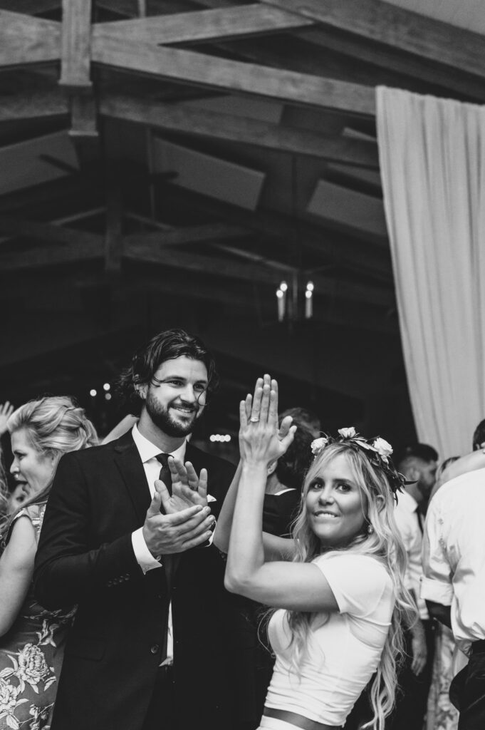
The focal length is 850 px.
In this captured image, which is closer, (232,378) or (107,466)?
(107,466)

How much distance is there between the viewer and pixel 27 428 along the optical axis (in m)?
2.40

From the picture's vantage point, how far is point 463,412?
489 cm

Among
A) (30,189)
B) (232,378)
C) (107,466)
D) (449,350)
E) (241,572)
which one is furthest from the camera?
(232,378)

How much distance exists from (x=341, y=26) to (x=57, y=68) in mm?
1860

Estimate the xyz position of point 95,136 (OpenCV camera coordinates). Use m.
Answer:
(-1.00, -1.55, 5.77)

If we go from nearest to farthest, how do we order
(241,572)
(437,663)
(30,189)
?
(241,572), (437,663), (30,189)

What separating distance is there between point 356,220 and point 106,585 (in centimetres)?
693

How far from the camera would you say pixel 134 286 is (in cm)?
1131

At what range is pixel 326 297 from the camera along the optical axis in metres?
11.9

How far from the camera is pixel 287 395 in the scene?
13.9m

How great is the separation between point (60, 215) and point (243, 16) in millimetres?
5813

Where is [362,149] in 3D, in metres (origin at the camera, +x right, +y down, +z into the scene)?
(0.85, -1.53, 6.03)

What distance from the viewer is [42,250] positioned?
999cm

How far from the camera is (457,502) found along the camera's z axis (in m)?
2.63

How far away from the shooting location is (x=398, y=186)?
5.12 metres

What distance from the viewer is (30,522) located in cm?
216

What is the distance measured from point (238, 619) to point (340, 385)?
11.5 meters

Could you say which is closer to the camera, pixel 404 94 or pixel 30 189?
pixel 404 94

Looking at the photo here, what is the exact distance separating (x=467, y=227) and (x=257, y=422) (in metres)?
3.67

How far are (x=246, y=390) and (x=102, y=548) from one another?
14429 mm

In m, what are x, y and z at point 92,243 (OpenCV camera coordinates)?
(-1.76, -1.42, 9.93)

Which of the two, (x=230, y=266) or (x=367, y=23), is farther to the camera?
(x=230, y=266)
